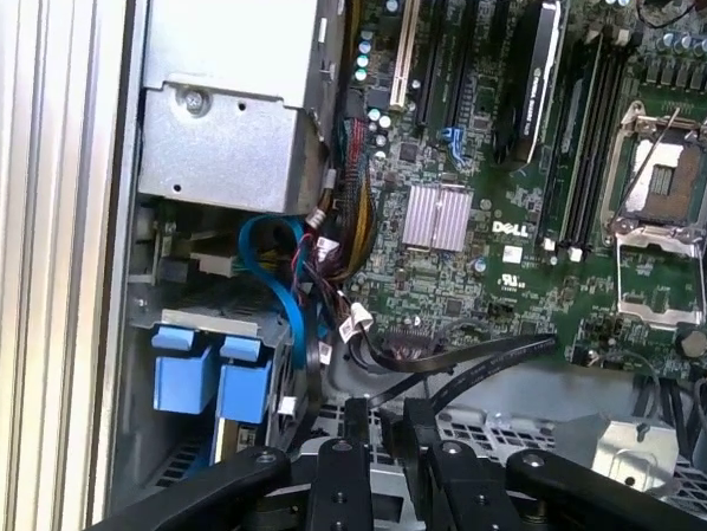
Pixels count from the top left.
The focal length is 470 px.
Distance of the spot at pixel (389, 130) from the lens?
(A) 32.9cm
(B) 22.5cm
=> (A)
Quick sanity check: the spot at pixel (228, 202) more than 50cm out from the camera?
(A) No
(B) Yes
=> (A)
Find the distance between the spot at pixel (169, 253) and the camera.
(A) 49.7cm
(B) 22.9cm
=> (B)
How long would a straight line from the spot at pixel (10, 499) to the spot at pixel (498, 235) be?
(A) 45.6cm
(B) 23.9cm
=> (A)
